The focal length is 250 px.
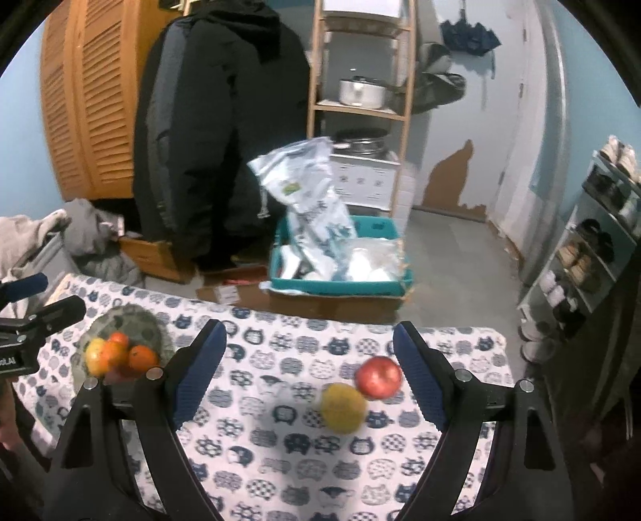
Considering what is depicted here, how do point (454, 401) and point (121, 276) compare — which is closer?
point (454, 401)

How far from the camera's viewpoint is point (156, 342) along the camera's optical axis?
15.66 inches

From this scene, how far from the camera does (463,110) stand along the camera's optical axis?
1.103m

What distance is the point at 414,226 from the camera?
4.750 ft

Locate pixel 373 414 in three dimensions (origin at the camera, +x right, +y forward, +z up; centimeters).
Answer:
(10.2, 33.2, -24.9)

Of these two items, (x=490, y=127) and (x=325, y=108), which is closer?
(x=325, y=108)

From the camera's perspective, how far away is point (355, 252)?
60.8cm

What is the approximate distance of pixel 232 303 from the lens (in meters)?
0.812

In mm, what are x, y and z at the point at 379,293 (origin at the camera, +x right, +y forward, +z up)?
(169, 584, -83)

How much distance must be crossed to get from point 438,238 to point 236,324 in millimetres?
1334

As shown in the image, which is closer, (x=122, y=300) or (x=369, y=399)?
(x=369, y=399)

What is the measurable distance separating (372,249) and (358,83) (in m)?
0.493

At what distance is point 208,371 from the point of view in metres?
0.088

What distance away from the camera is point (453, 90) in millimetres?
523

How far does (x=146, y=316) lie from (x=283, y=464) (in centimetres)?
39.2

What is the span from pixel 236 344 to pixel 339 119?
877mm

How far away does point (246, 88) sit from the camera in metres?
0.490

